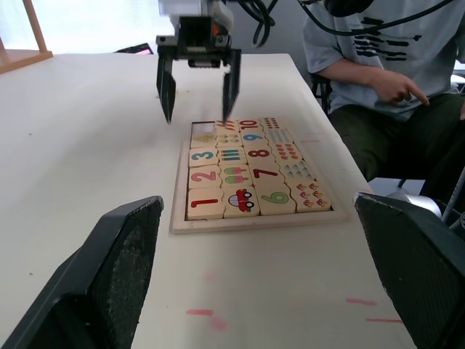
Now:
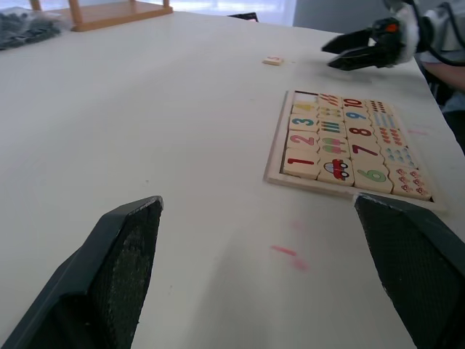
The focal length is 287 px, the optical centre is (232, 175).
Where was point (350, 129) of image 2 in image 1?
[249, 153]
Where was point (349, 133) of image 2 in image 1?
[248, 157]
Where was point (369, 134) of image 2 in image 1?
[267, 154]
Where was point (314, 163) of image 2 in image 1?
[219, 200]
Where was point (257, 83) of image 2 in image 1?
[152, 122]
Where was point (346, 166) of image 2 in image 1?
[250, 194]
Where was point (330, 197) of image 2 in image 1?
[240, 233]
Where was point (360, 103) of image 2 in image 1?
[255, 123]
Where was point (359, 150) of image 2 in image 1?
[260, 174]
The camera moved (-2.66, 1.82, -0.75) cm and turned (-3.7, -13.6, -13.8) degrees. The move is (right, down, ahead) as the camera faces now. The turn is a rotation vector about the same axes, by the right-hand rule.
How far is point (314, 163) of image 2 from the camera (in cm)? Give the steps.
In image 1: (219, 200)
Lens distortion: small
Without the rotation = (219, 200) rotated by (3.7, 13.6, 13.8) degrees = (284, 186)
Disparity in x = 284 - 314 = -30 px
Pixels from centre = 284 - 232 = 52 px
Depth = (focal length * move right - pixels from centre * move ahead) / disparity = (287 * (-2.66) - 52 * (-0.75)) / (-30) = (-763.42 - (-39)) / (-30) = -724.42 / (-30) = 24.1 cm
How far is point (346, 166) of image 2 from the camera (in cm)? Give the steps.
In image 1: (250, 194)
Lens distortion: small
Without the rotation = (250, 194) rotated by (3.7, 13.6, 13.8) degrees = (317, 188)
Disparity in x = 317 - 346 = -29 px
Pixels from centre = 317 - 232 = 85 px
Depth = (focal length * move right - pixels from centre * move ahead) / disparity = (287 * (-2.66) - 85 * (-0.75)) / (-29) = (-763.42 - (-63.75)) / (-29) = -699.67 / (-29) = 24.1 cm
